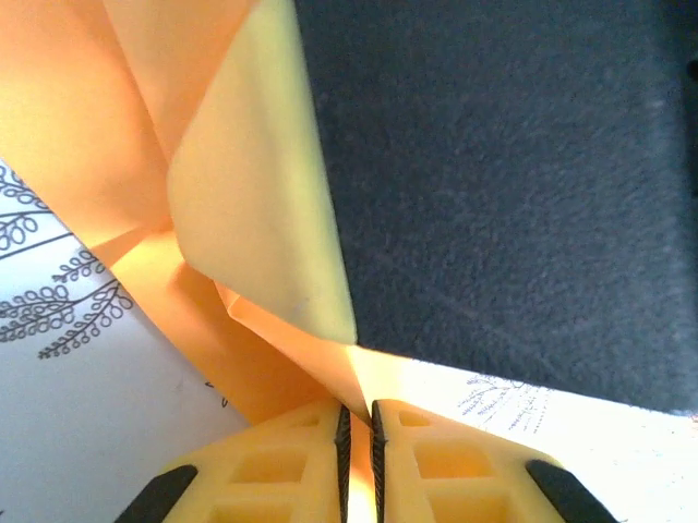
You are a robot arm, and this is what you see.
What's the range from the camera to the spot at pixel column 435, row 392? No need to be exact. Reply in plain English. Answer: The spot at pixel column 435, row 392 sits 12 cm from the camera.
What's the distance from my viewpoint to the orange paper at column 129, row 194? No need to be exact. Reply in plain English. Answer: The orange paper at column 129, row 194 has a depth from the camera of 8 cm.
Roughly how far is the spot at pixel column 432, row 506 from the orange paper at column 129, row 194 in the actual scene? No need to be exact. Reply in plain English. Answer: Measured in 3D, the distance from the spot at pixel column 432, row 506 to the orange paper at column 129, row 194 is 7 cm.
